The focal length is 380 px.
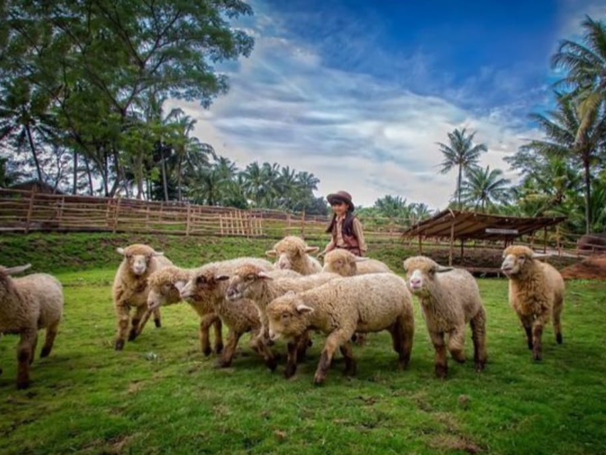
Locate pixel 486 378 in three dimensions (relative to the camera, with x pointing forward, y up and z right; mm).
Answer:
(4394, -1803, 2195)

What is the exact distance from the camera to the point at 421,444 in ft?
9.82

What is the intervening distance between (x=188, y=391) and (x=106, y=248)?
53.0 ft

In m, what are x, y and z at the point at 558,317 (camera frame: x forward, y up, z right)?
(6.21, -1.54, 4.38)

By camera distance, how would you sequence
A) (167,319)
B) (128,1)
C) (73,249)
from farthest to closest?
(128,1), (73,249), (167,319)

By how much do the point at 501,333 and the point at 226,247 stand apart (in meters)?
16.7

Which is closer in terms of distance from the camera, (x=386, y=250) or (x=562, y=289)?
(x=562, y=289)

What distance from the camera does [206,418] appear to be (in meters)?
3.63

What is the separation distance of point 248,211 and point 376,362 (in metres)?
23.0

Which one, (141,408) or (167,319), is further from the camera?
(167,319)

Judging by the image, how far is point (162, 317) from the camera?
345 inches

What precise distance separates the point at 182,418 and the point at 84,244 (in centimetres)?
1686

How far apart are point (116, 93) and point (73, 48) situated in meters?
3.37

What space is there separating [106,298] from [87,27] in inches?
682

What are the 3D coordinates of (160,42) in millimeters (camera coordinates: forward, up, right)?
(23817, 11113, -8457)

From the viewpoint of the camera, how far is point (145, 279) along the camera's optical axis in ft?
20.8

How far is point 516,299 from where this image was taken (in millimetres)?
5663

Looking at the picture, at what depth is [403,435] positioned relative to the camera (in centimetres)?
313

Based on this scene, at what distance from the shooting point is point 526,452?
2.85 meters

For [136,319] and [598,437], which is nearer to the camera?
[598,437]

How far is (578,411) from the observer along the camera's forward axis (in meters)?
3.49

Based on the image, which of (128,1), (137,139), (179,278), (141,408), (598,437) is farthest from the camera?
(137,139)

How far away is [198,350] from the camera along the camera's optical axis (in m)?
6.01
